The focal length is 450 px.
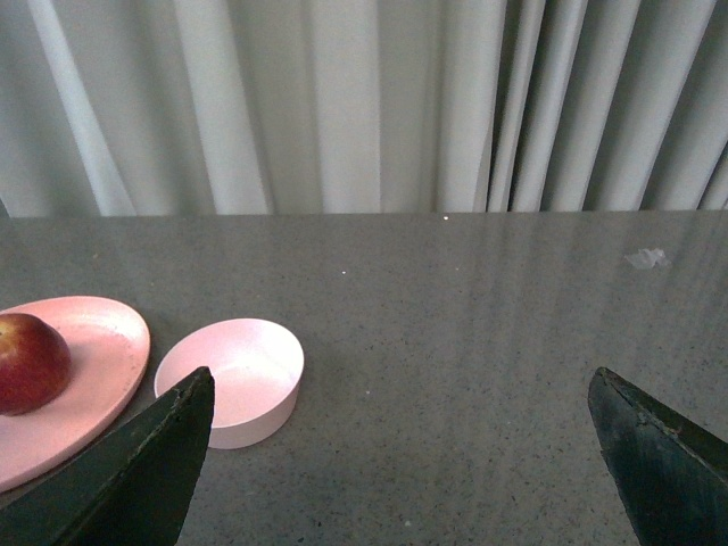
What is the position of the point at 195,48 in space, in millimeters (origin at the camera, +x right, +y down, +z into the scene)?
(-220, -299, 583)

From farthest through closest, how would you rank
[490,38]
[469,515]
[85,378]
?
1. [490,38]
2. [85,378]
3. [469,515]

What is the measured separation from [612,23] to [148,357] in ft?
2.13

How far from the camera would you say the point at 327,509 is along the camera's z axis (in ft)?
1.04

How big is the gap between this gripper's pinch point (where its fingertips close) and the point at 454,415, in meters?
0.31

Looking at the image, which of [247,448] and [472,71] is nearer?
[247,448]

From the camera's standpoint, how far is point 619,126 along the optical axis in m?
0.65

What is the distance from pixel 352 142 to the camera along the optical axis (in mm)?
659

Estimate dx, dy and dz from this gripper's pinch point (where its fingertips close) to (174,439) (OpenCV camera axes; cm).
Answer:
(-4.2, 0.7, -1.9)

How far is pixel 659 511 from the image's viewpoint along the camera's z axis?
0.08 metres

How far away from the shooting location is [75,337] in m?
0.47

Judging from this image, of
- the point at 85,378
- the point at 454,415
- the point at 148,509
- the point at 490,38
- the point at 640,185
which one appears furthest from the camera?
the point at 640,185

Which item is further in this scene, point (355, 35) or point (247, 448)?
point (355, 35)

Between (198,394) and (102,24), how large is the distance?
0.66m

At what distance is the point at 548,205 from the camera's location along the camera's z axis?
72.1cm

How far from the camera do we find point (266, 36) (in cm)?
59.7

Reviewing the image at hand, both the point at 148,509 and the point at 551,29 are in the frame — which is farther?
the point at 551,29

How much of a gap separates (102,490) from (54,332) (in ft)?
1.37

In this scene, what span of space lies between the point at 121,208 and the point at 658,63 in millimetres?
805

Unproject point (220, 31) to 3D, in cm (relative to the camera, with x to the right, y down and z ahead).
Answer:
(-18.3, -31.3, 56.8)

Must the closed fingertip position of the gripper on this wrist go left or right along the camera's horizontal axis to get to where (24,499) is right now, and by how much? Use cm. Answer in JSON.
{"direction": "left", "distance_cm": 5.5}

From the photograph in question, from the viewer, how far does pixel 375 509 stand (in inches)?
12.50

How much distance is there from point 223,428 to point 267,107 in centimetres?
48.3

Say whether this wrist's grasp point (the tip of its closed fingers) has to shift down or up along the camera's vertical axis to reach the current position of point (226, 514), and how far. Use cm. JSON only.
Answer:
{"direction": "down", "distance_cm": 14.3}

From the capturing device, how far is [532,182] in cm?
67.8

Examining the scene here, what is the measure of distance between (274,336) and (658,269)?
19.37 inches

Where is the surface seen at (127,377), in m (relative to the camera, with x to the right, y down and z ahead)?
(-0.218, 0.091, 0.415)
